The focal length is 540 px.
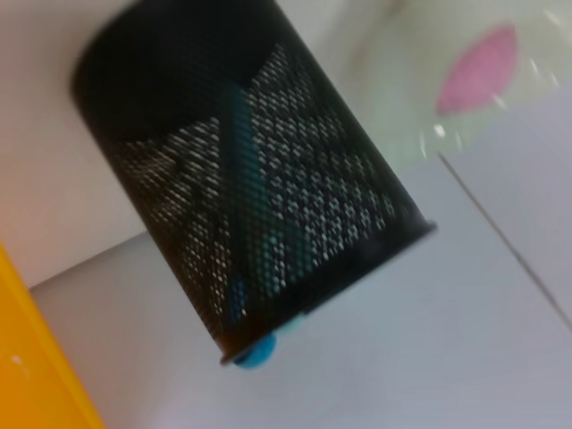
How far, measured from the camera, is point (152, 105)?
157 mm

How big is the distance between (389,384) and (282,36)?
10.55 inches

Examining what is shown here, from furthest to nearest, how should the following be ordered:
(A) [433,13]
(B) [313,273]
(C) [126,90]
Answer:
(A) [433,13] → (C) [126,90] → (B) [313,273]

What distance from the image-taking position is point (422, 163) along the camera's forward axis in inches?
17.18

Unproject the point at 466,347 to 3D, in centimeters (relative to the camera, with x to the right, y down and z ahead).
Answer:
(12.5, 9.4, 39.1)

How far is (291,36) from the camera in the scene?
0.565ft

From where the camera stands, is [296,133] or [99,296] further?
[99,296]

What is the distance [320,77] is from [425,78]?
0.065 meters

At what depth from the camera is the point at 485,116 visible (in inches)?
14.93

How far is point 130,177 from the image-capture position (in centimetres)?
17.0

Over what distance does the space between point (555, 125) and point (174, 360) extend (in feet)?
1.258

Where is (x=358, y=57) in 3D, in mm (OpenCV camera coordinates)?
(34, -81, 277)

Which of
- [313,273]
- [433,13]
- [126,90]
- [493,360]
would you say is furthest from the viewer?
[493,360]

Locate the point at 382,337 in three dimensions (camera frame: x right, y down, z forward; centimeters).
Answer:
(6.2, 8.4, 37.5)

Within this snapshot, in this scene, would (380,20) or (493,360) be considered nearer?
(380,20)

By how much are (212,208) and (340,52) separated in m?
0.153

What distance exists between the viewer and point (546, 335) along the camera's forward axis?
16.26 inches

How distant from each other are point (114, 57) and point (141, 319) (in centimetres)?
21.2

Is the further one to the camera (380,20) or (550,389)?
(550,389)

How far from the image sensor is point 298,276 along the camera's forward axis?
0.458 ft

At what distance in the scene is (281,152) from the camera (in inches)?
5.87

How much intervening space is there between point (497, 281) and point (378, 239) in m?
0.306

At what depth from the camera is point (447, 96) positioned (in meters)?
0.259
